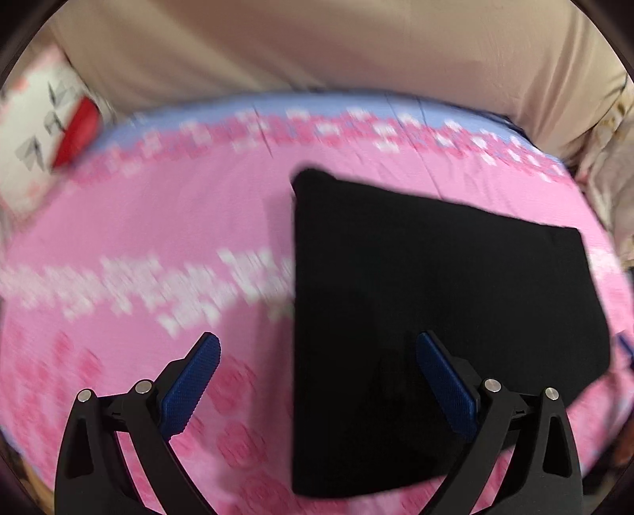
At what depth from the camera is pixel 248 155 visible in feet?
0.89

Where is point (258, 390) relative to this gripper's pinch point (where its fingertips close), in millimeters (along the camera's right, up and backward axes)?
(-37, -42, -6)

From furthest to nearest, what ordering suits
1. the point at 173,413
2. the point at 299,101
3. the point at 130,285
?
the point at 299,101
the point at 130,285
the point at 173,413

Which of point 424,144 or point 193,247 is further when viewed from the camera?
point 424,144

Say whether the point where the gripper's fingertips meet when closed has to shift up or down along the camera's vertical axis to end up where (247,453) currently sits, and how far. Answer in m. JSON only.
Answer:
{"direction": "down", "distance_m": 0.078}

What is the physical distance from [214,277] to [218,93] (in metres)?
0.41

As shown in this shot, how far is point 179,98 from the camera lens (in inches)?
14.06

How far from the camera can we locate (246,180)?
9.60 inches

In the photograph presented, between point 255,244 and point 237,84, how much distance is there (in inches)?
14.64

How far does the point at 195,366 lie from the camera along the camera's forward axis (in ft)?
0.28

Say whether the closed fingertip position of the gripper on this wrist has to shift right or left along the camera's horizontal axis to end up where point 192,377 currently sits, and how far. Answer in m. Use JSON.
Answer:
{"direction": "left", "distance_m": 0.050}

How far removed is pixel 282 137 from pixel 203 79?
0.796ft

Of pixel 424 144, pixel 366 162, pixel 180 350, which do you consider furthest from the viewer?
pixel 424 144

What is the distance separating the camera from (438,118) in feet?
1.21

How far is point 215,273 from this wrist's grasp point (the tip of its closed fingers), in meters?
0.10

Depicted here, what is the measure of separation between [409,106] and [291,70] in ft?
0.76

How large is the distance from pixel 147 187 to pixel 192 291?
0.18 meters

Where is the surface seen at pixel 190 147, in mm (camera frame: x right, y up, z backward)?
(-185, 172, -290)

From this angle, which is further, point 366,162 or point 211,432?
point 366,162

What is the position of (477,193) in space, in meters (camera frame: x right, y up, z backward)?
(0.201, 0.094, -0.258)

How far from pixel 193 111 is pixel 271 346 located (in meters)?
0.47

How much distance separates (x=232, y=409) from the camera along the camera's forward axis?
0.13 meters

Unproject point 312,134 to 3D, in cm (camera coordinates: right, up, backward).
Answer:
(-0.9, 18.2, -30.6)

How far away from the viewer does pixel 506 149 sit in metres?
0.35

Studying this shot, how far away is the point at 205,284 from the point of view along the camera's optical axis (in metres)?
0.17

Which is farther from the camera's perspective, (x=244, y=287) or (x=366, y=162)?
(x=366, y=162)

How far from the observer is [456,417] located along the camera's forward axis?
0.07 metres
